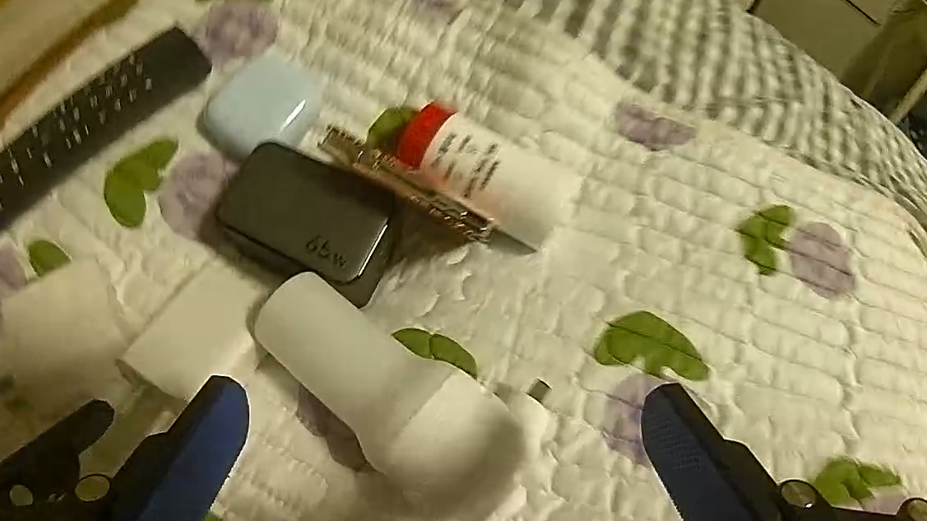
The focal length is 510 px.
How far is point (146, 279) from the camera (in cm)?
18.4
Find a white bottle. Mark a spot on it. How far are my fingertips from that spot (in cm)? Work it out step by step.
Where the fingertips would meet: at (451, 380), depth ≈ 12.9 cm
White bottle: at (522, 190), depth ≈ 20.4 cm
Ahead = object depth − fingertip depth = 20.4 − 12.9 = 7.5 cm
Right of the fingertips ≈ 2.9 cm
Down from the fingertips ≈ -5.7 cm
Distance = √(ahead² + right² + down²) = √(7.5² + 2.9² + (-5.7)²) = 9.9 cm
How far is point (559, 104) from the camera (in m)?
0.24
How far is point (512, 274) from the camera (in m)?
0.21
